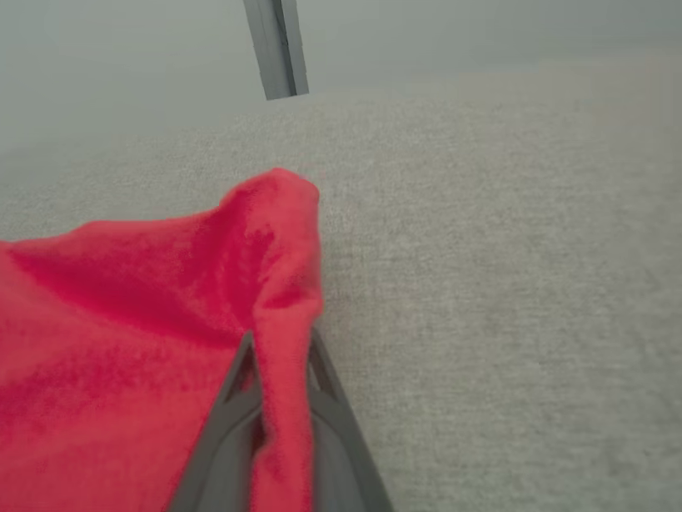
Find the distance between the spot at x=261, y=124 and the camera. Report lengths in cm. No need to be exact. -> 26 cm.
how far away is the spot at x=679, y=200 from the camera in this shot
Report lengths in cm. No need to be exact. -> 16 cm.
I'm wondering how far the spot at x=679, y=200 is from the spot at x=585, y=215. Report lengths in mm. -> 32 mm.
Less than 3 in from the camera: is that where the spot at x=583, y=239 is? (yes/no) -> No.
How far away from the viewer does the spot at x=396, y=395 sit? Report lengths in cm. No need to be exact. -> 11 cm.
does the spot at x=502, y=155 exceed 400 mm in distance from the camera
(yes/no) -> No.
